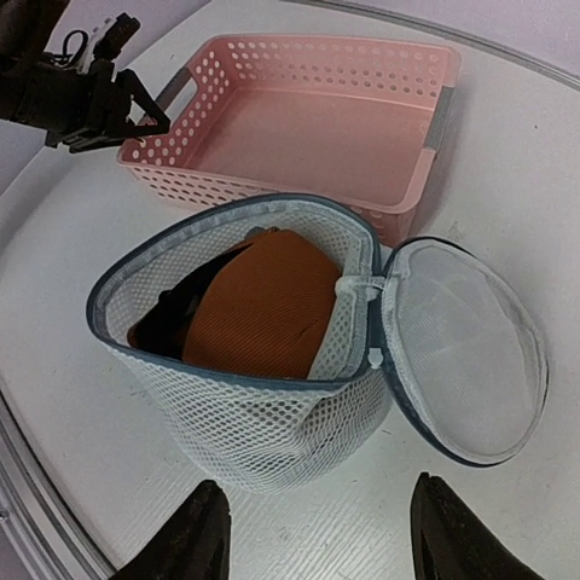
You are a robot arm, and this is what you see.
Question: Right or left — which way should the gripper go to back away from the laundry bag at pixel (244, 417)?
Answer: right

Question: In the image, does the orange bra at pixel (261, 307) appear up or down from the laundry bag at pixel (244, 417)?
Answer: up

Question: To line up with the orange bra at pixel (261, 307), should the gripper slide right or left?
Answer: left

